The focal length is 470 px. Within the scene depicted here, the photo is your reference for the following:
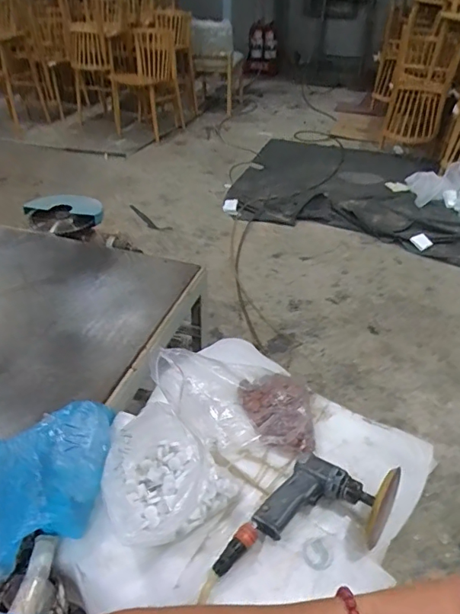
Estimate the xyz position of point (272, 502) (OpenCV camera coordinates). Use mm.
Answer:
(62, 288, 692)

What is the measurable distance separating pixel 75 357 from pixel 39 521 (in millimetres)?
370

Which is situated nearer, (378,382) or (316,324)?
(378,382)

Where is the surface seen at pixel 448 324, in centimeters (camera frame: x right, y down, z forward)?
(101.8, 8.3, 218.4)

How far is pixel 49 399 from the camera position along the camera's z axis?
855mm

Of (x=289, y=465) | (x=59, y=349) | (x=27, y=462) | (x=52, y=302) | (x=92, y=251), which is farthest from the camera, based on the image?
(x=92, y=251)

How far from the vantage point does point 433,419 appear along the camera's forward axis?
1.738 meters

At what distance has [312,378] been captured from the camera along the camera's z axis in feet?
6.192

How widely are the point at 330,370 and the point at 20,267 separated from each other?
4.122 ft

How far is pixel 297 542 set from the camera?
0.668 m

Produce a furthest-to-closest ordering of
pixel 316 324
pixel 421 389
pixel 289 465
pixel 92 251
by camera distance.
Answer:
pixel 316 324 → pixel 421 389 → pixel 92 251 → pixel 289 465

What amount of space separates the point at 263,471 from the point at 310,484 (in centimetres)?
8.4

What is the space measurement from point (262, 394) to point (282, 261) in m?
1.745

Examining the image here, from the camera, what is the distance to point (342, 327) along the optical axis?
210.7cm

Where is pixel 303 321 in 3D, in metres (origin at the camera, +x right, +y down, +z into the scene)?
(0.338, 0.065, 2.157)

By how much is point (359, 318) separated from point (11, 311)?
156.8cm

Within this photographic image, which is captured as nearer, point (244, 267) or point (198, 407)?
point (198, 407)

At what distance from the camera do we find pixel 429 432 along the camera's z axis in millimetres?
1696

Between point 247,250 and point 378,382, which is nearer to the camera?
point 378,382

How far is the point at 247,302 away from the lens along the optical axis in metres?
2.276

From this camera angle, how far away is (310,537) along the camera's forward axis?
67.0 cm

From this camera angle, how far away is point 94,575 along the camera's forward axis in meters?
0.663

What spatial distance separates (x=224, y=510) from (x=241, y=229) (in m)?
2.302
